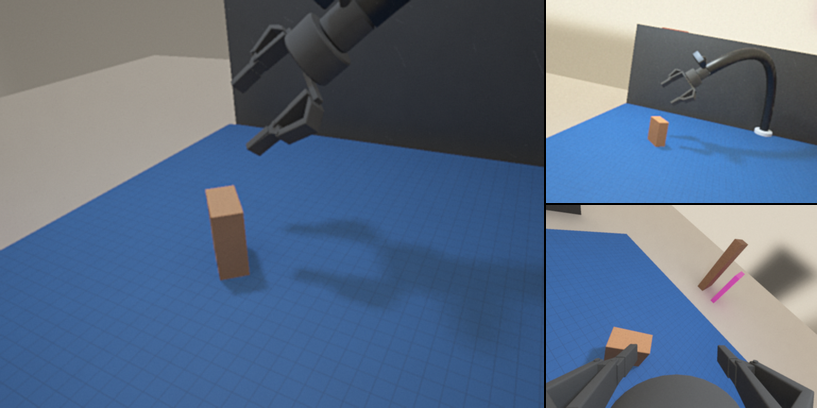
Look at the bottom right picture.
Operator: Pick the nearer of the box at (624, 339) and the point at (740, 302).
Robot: The box at (624, 339).
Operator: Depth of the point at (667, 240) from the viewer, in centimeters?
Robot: 259.8 centimeters.
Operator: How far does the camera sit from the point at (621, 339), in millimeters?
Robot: 216 millimeters.
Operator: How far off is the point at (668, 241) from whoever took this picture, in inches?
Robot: 102.9 inches.
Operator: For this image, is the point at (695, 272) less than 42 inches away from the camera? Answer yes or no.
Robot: No.
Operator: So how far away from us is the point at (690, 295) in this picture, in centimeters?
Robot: 183.7 centimeters.
